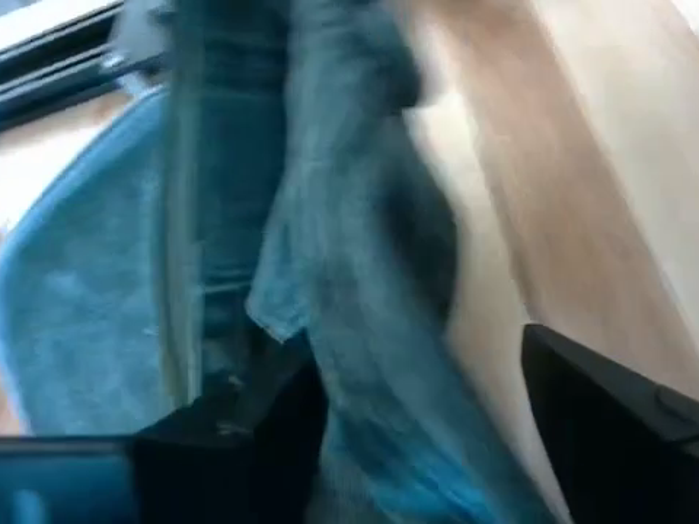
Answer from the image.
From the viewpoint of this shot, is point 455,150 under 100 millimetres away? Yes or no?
No.
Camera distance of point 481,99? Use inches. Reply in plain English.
Point 481,99 appears at a camera distance of 8.3 inches.
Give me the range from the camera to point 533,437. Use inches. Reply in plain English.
In this image, the depth of point 533,437 is roughly 5.3 inches.
